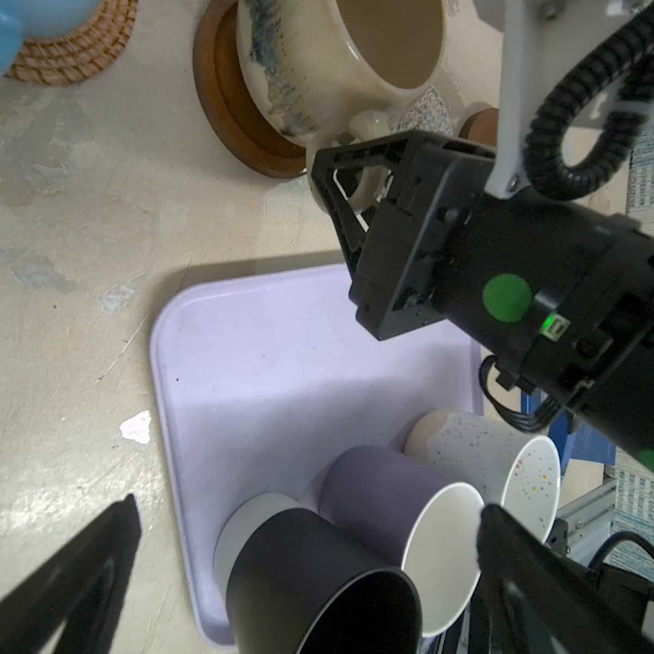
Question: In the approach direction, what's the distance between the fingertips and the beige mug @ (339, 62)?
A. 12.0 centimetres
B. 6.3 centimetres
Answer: A

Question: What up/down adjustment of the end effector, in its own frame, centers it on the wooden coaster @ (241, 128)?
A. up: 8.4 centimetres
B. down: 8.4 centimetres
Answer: A

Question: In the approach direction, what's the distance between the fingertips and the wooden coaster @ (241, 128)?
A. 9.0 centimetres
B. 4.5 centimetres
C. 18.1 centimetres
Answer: C

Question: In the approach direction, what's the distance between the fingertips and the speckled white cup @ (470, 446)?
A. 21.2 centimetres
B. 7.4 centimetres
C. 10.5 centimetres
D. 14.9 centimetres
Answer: D

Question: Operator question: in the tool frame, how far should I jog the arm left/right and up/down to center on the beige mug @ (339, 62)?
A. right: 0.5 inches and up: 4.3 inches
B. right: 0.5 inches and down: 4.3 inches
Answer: A

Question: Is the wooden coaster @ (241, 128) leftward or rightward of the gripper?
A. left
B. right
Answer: A

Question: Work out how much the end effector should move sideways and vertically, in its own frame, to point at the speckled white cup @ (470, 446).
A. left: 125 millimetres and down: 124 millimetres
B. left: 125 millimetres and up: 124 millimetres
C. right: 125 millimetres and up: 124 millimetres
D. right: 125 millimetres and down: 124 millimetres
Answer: D

